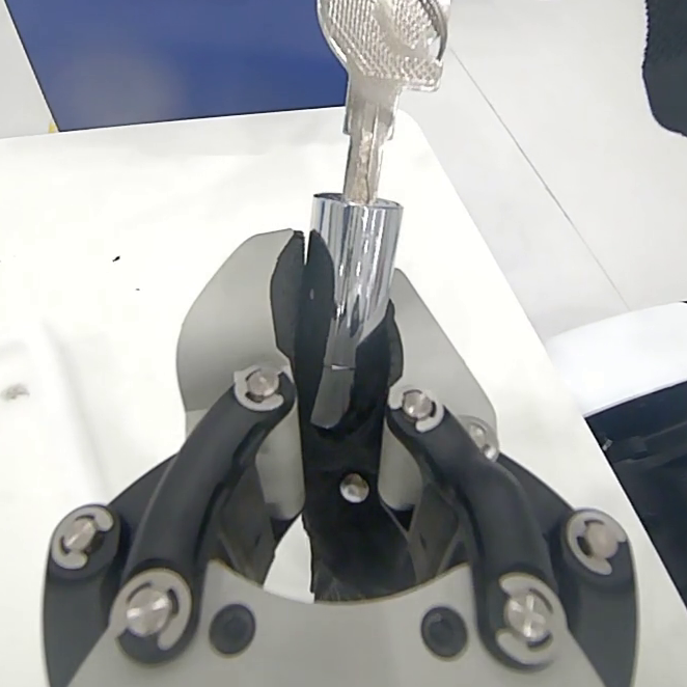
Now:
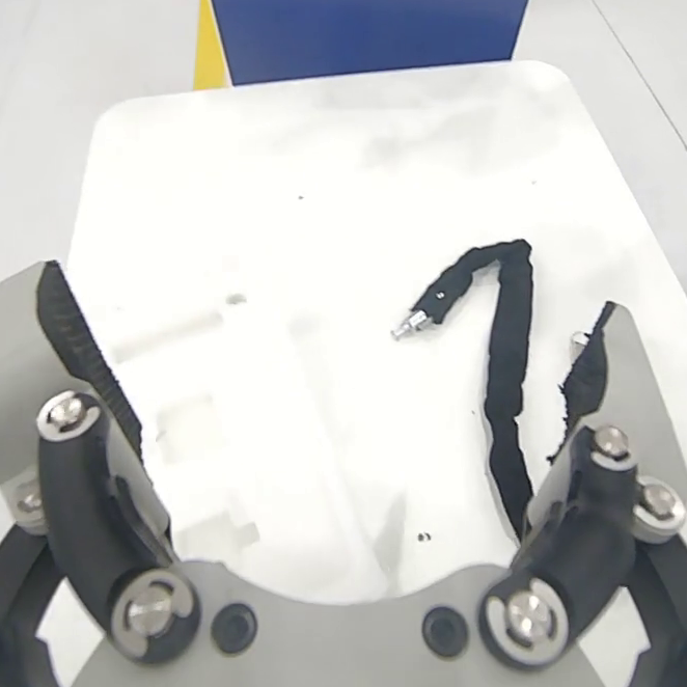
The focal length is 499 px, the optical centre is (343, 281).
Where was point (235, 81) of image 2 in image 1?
[58, 127]
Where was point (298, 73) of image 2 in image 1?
[131, 118]
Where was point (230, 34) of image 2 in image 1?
[46, 76]
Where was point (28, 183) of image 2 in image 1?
out of view
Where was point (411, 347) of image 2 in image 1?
hidden
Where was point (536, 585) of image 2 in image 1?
on the gripper
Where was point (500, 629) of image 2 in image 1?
on the gripper
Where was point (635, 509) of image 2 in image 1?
on the gripper
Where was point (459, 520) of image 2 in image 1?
hidden
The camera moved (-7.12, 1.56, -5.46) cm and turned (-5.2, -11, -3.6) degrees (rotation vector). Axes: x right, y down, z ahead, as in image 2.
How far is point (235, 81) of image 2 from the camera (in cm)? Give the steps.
Same point in image 1: (58, 127)
Lens distortion: too large to triangulate
Depth by eye ≈ 73.1 cm
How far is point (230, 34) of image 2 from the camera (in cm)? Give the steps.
Same point in image 1: (46, 76)
Lens distortion: too large to triangulate
Depth by eye ≈ 66.7 cm
